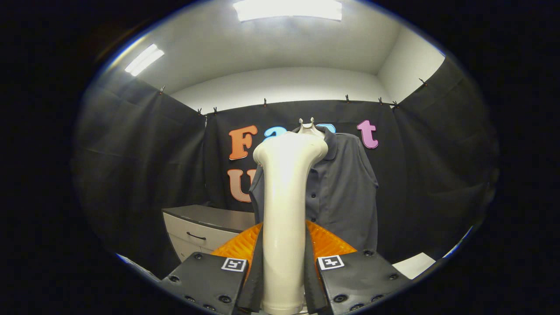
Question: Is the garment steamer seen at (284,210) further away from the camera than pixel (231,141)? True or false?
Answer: False.

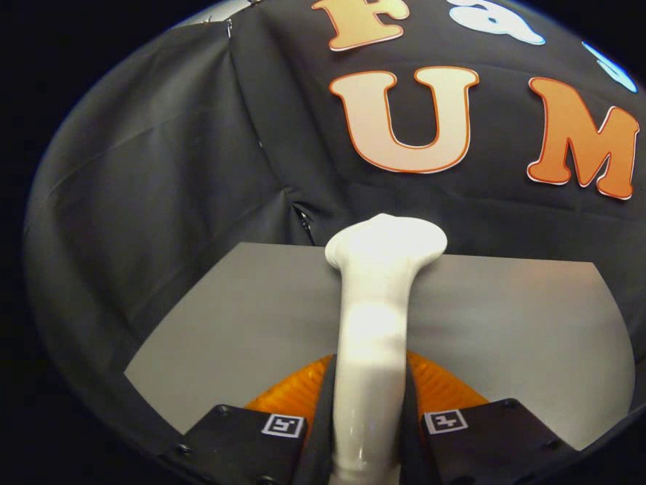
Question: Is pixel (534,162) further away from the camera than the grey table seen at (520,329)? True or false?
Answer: True.

